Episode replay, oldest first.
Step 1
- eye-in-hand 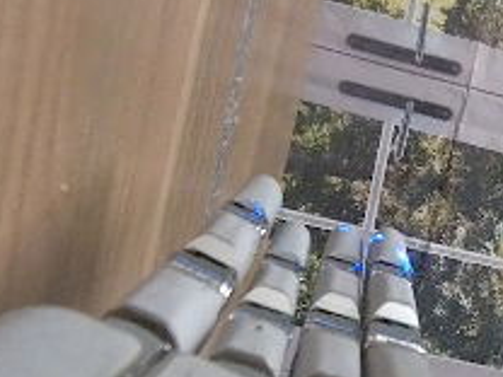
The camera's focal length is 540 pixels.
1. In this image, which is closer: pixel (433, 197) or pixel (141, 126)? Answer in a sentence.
Pixel (141, 126) is in front.
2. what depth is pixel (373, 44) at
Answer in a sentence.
I'd say 0.591 m.
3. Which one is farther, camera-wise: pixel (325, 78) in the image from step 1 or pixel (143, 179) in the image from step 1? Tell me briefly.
pixel (325, 78) in the image from step 1
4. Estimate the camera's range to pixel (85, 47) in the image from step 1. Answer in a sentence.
I'd estimate 0.191 m.
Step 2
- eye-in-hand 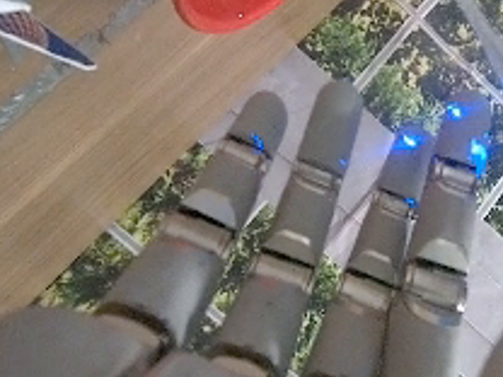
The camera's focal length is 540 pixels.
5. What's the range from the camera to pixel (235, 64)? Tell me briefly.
0.542 m from the camera.
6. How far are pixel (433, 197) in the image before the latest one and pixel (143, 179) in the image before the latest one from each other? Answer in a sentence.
That's roughly 0.406 m.
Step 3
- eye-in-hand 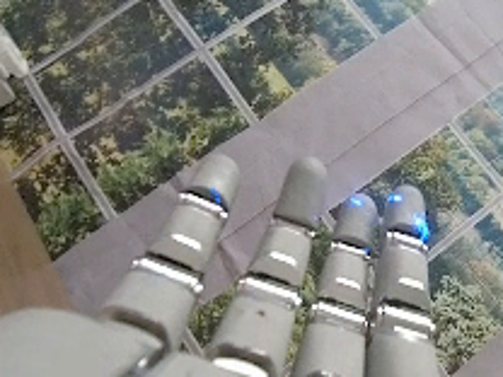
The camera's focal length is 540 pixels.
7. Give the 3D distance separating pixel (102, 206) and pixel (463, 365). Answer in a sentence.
That's roughly 0.458 m.
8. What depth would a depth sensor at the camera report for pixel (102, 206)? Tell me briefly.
Approximately 0.727 m.
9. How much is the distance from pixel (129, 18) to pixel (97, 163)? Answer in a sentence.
It's about 0.204 m.
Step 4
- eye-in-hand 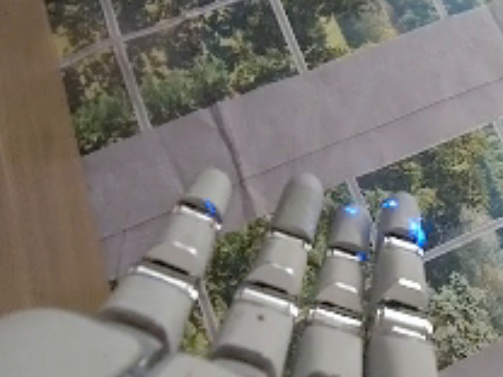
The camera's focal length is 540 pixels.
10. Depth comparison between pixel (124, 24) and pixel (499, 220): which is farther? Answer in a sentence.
I think pixel (124, 24).
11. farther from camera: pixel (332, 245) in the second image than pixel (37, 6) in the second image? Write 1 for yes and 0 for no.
1
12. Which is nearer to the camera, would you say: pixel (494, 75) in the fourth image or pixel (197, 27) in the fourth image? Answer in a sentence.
It looks like pixel (494, 75) in the fourth image is nearer.
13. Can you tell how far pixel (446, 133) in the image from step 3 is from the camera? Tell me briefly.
0.657 m.
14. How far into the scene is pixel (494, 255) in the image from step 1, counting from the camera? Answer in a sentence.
It's about 0.566 m away.
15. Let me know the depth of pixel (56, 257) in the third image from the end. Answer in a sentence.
Its depth is about 0.543 m.
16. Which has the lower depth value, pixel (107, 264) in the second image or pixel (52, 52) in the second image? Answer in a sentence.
I'd say pixel (52, 52) in the second image.
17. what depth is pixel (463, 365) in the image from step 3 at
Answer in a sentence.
The camera is 0.539 m from pixel (463, 365) in the image from step 3.
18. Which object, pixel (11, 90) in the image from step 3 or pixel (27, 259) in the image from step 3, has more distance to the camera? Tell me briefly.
Probably pixel (11, 90) in the image from step 3.
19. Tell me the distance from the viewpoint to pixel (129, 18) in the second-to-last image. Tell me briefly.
Around 0.843 m.
